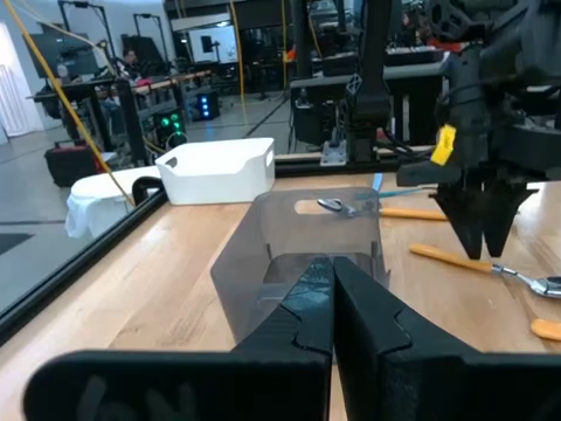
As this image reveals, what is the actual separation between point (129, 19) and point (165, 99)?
43.37 inches

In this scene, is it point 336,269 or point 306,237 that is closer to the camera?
point 336,269

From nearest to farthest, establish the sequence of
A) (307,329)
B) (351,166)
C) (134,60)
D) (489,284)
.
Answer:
(307,329) < (489,284) < (351,166) < (134,60)

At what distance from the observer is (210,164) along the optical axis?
76.3cm

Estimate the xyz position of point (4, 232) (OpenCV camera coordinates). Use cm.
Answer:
(-221.8, 17.5, 309.2)

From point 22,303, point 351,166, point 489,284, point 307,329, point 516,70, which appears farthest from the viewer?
point 351,166

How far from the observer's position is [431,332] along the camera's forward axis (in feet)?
0.204

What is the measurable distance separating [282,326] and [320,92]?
118.8 cm

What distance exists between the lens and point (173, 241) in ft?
1.818

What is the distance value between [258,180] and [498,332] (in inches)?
17.21

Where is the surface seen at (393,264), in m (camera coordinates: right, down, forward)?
(0.129, 0.062, 0.429)

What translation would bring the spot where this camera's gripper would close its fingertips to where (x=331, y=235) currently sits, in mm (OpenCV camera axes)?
(48, 10, 347)

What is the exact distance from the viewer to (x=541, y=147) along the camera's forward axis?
306 millimetres

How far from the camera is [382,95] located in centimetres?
66.8

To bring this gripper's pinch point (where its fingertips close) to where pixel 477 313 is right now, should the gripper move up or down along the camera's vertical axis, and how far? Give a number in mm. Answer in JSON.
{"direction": "down", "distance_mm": 73}

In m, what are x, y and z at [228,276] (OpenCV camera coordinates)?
(-0.044, 0.056, 0.322)

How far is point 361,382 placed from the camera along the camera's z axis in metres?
0.072

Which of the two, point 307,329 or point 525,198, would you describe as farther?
point 525,198

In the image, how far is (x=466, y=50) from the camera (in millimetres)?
359

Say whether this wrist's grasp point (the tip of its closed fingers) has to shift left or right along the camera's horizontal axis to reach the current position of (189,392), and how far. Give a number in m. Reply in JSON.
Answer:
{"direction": "left", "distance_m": 0.023}

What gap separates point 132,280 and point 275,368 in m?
0.471

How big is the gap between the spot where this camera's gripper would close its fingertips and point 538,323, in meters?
0.291

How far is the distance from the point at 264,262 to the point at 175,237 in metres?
0.184

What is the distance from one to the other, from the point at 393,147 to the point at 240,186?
0.324 metres

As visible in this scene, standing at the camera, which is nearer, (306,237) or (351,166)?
(306,237)

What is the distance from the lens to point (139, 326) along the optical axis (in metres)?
0.379

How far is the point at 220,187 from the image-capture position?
2.133 ft
